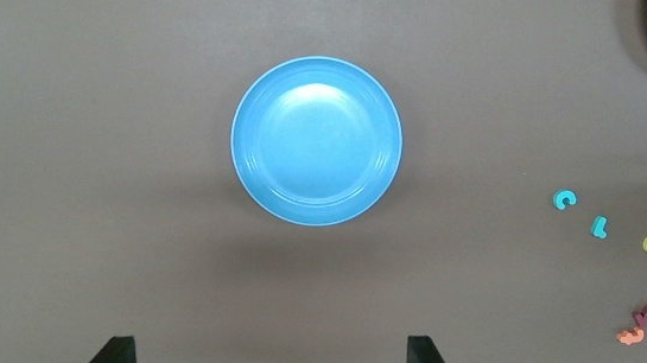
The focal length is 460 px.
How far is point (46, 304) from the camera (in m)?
0.60
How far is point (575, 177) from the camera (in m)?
0.56
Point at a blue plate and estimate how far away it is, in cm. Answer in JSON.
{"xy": [317, 140], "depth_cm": 55.0}
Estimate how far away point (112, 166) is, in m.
0.56
